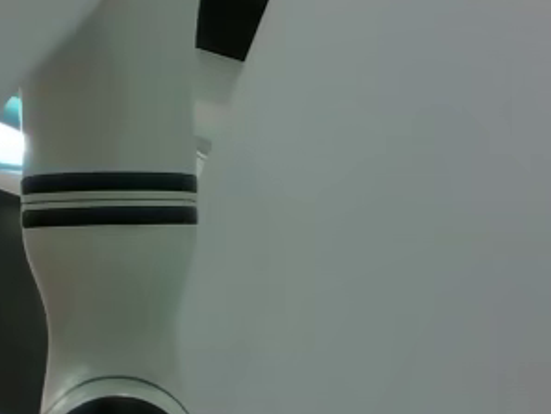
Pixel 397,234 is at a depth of 74.3 cm.
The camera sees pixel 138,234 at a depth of 44.0 cm.
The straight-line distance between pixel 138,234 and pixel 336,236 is 32.1 cm.
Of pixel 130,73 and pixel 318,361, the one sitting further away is pixel 318,361.
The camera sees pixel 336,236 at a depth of 74.7 cm.
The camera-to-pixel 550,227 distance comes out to 73.2 cm.
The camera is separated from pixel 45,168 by 44.0 cm.
